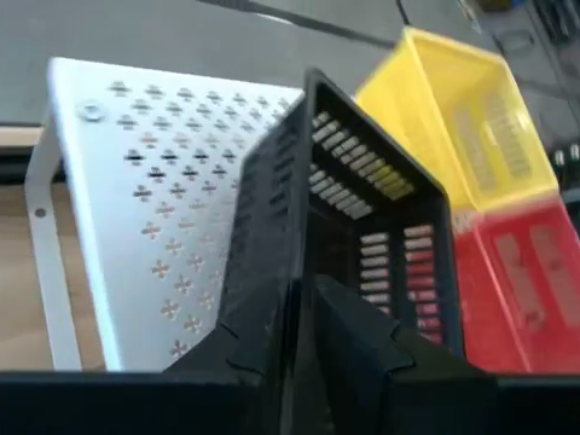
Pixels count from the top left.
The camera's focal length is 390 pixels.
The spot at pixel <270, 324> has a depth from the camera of 2.9 inches.
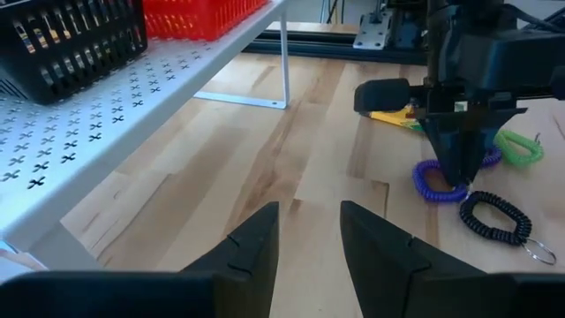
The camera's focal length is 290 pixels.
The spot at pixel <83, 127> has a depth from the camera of 5.8 inches.
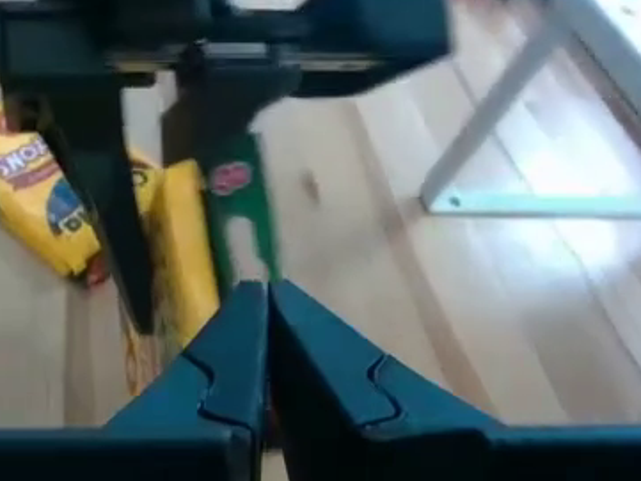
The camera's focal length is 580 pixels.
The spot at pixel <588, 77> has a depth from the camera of 18.7 inches.
